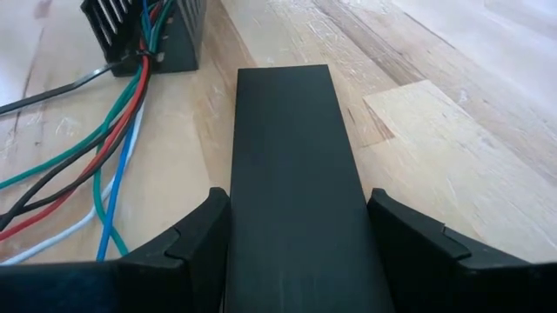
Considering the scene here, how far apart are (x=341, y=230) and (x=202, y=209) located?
0.141 feet

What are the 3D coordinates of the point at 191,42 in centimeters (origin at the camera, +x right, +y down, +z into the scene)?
(-4.4, -6.0, 14.5)

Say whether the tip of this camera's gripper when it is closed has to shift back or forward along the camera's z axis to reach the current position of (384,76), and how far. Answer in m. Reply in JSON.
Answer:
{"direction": "forward", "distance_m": 0.040}

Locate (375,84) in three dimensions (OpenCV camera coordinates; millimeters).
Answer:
(50, -37, 145)

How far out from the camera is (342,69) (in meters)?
0.154

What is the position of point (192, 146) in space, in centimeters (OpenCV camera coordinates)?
(-3.6, -0.5, 12.0)

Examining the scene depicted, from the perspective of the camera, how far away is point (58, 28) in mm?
175

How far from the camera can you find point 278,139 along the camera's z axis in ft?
0.366

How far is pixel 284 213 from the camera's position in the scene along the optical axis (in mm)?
91

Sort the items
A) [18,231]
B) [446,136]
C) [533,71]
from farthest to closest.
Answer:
[533,71]
[446,136]
[18,231]

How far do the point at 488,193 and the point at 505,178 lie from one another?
0.011m

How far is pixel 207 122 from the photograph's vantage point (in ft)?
0.422

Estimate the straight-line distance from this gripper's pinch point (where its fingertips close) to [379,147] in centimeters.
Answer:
4.0

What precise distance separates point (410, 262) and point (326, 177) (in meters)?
0.037

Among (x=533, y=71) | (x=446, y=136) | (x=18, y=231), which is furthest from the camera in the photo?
(x=533, y=71)

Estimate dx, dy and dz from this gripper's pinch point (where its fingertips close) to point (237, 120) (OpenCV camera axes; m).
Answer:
(-0.028, -0.034, 0.010)

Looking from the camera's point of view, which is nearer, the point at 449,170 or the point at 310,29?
the point at 449,170

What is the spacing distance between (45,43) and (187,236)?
172 millimetres

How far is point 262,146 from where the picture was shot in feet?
0.359

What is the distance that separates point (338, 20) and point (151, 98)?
5.08 inches

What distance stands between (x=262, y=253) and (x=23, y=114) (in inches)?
5.20

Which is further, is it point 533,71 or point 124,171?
point 533,71

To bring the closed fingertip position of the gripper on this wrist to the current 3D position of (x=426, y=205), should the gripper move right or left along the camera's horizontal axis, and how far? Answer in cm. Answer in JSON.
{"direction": "right", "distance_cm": 4.3}

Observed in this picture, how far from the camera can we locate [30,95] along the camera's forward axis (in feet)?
0.446

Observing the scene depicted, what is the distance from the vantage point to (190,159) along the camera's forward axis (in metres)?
0.116

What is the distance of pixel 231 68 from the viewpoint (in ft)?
0.504
